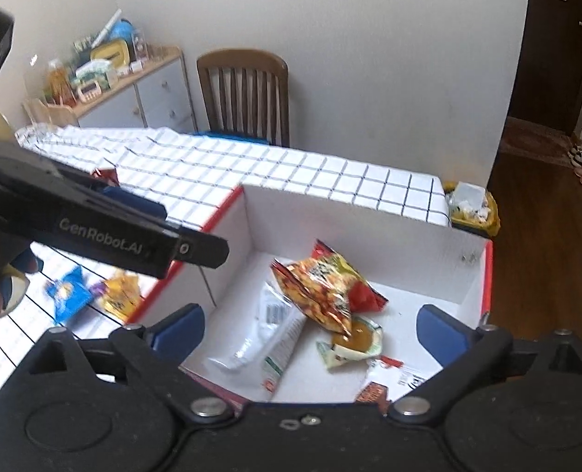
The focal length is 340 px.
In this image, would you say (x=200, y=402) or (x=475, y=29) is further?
(x=475, y=29)

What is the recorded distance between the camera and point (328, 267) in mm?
330

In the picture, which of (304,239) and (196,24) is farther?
(196,24)

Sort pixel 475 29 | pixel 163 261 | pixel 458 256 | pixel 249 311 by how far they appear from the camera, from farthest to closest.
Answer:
pixel 475 29, pixel 249 311, pixel 458 256, pixel 163 261

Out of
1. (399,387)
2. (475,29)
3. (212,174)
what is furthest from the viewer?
(475,29)

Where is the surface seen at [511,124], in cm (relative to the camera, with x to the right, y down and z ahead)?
(170.1, -86.4, 217.5)

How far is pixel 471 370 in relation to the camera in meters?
0.067

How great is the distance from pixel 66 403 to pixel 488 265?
0.317 meters

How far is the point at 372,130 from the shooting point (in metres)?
1.233

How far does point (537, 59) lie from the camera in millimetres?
1850

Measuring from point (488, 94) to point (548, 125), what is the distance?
1.905 m

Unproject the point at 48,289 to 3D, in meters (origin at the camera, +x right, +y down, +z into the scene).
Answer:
(-0.353, 0.079, 0.404)

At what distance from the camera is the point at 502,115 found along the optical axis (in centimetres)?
99.4

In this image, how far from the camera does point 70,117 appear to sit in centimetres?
84.8

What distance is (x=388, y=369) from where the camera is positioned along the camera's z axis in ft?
0.968

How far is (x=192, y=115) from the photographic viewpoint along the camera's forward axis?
142.8 cm

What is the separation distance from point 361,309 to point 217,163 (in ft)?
1.333

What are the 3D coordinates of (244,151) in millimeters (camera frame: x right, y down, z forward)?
(-91, -163, 645)

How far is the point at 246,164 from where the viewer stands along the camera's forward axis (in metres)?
0.610

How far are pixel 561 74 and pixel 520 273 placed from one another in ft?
6.163

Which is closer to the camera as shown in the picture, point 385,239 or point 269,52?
point 385,239

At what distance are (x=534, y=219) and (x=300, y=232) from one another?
5.483 feet

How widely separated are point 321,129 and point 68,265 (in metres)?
1.077
